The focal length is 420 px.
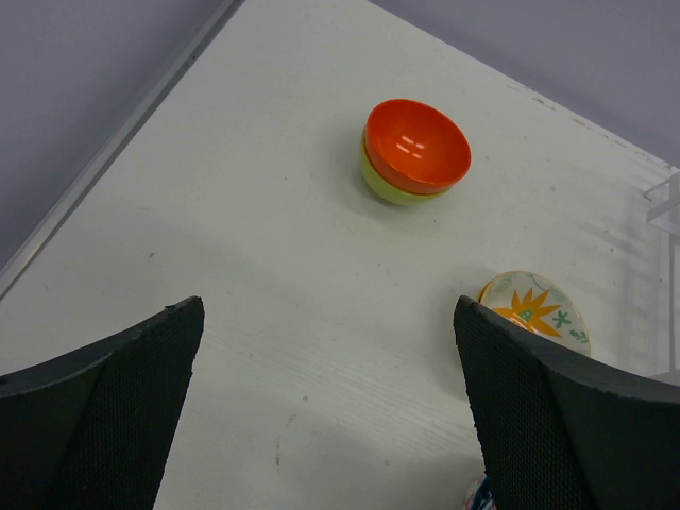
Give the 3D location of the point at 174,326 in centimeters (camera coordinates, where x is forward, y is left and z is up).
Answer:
(12.6, 5.3, -2.1)

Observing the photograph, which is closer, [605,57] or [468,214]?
[468,214]

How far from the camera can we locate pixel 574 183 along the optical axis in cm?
55.9

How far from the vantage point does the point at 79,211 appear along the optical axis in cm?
37.7

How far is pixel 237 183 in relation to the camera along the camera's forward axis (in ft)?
1.405

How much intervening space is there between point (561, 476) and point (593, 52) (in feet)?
2.128

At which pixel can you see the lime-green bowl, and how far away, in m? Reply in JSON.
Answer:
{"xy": [387, 189], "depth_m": 0.416}

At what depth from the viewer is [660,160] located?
2.051 ft

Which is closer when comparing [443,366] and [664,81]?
[443,366]

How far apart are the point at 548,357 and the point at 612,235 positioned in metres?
0.548

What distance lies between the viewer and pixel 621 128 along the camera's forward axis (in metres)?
0.634

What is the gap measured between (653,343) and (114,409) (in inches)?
23.16

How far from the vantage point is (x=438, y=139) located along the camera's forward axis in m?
0.445

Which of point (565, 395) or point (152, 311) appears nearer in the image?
point (565, 395)

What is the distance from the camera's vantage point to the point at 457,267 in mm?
460

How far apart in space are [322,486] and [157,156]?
1.140 feet

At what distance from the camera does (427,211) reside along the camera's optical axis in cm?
47.7

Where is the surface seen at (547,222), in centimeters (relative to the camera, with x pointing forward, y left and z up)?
(52.0, -25.4, 4.5)
